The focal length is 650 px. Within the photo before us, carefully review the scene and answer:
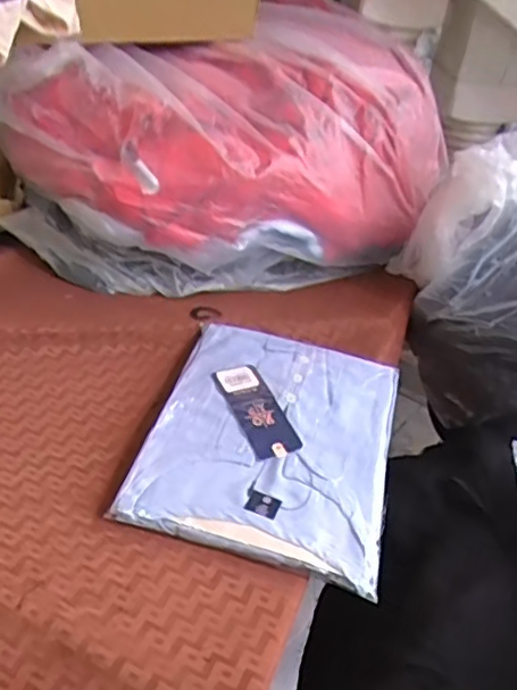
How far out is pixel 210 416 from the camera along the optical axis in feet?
1.97

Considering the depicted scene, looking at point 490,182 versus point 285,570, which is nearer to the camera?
point 285,570

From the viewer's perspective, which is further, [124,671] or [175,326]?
[175,326]

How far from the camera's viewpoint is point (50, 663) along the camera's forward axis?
0.44m

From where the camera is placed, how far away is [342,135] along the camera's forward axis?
730 mm

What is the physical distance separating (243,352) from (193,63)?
330 millimetres

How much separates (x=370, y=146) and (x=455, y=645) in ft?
1.71

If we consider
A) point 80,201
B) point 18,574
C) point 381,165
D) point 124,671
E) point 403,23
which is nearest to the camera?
point 124,671

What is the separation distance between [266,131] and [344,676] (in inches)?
20.36

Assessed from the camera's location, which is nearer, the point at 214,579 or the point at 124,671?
the point at 124,671

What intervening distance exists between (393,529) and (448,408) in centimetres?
26.8

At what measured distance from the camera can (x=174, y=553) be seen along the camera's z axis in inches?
20.49

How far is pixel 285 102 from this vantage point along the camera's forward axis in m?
0.71

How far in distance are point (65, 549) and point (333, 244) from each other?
446 millimetres

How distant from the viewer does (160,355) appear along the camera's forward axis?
2.308 feet

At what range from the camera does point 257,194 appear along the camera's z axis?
0.67 metres

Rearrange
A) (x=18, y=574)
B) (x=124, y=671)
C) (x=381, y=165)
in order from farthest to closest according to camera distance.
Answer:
1. (x=381, y=165)
2. (x=18, y=574)
3. (x=124, y=671)

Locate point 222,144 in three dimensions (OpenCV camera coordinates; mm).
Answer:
(-37, -201, 650)

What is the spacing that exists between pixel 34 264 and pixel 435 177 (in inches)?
20.83

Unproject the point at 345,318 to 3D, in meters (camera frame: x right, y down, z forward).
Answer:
(0.103, -0.031, 0.766)

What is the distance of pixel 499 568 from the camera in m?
0.53

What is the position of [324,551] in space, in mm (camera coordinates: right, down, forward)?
(52, 163, 518)

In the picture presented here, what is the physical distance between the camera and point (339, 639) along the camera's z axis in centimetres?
55.0
